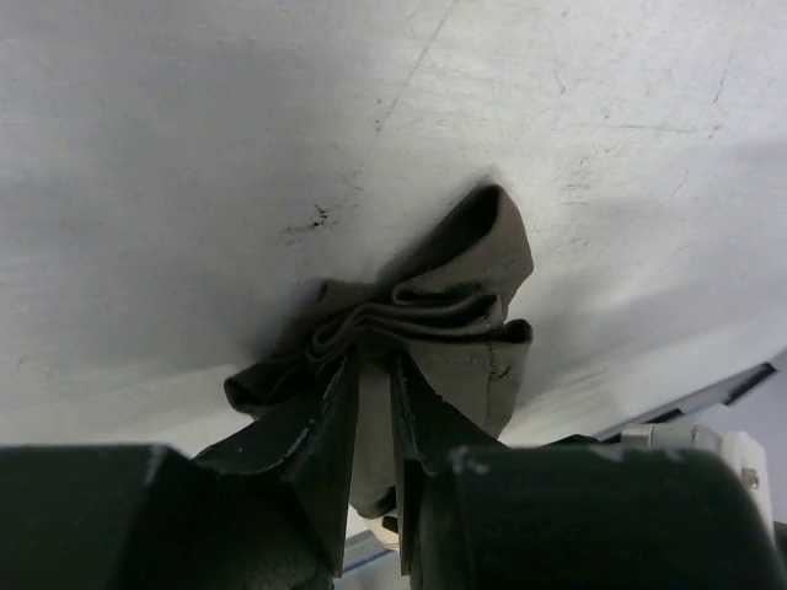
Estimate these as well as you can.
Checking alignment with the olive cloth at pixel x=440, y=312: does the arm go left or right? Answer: right
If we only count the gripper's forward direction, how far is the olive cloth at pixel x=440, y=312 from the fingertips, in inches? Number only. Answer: 0.3
